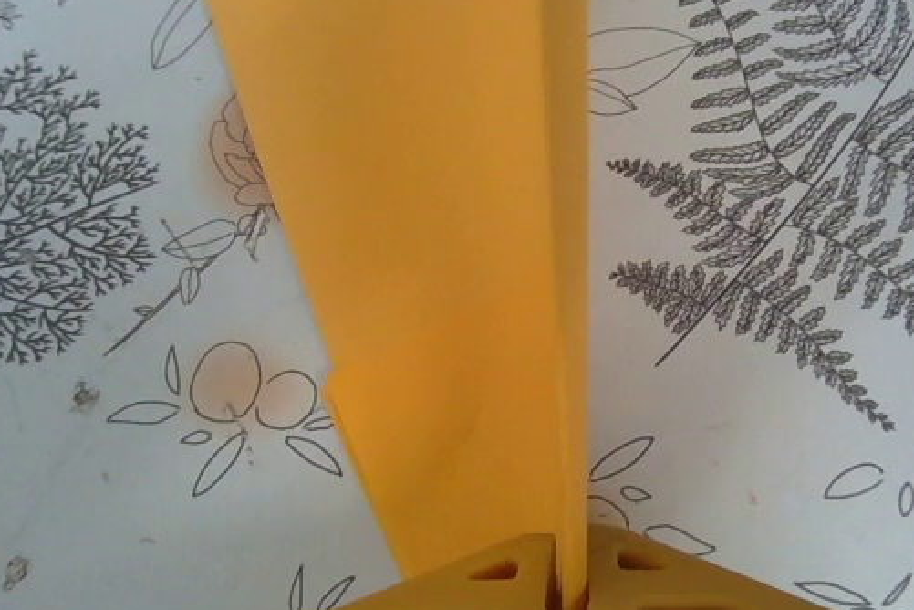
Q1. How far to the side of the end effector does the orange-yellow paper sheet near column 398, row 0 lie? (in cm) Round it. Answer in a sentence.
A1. Relative to the jaws, the side-to-side position of the orange-yellow paper sheet is 3 centimeters left.

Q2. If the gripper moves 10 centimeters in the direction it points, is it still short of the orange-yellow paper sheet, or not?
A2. No.

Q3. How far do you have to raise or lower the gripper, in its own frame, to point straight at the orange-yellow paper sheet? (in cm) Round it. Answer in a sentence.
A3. The TCP, moving up or down in the tool frame to center on the orange-yellow paper sheet, needs to go 7 centimeters up.

